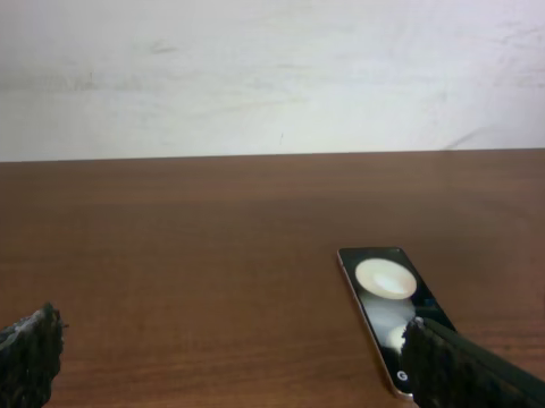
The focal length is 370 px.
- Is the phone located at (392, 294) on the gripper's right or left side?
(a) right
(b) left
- a
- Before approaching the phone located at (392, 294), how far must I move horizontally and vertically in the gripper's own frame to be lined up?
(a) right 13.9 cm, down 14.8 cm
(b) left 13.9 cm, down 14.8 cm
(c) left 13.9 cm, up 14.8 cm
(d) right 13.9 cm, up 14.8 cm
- a
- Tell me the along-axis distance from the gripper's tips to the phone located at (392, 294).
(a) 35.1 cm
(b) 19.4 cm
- b
